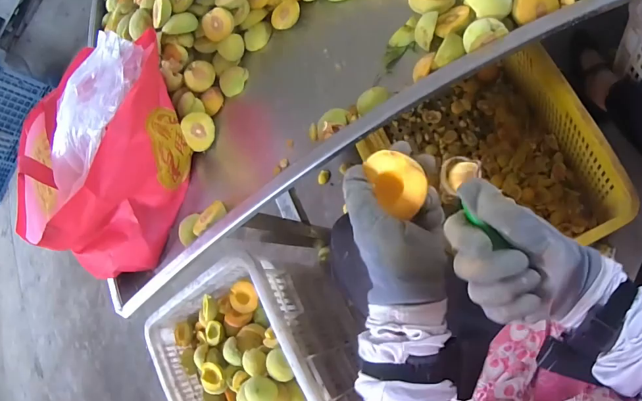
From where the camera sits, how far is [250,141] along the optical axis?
2.129ft

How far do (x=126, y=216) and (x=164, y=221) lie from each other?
66mm

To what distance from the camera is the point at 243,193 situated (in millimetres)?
645

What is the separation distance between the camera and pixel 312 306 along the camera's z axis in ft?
2.633

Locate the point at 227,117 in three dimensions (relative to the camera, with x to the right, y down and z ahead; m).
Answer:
(-0.162, -0.140, 0.662)

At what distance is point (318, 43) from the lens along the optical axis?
1.990 feet

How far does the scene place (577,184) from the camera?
0.681 m

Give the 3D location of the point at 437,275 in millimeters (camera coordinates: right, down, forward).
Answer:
(102, 66, 342)

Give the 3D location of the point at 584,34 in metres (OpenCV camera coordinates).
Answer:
(0.567, -0.414, 0.737)

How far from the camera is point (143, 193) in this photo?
1.988 ft

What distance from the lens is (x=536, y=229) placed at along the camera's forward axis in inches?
10.58

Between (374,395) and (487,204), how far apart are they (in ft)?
0.610

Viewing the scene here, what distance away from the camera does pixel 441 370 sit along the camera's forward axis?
31.6 cm

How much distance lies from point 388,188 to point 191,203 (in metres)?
0.415

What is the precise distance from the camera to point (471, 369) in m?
0.334

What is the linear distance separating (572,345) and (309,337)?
528 millimetres
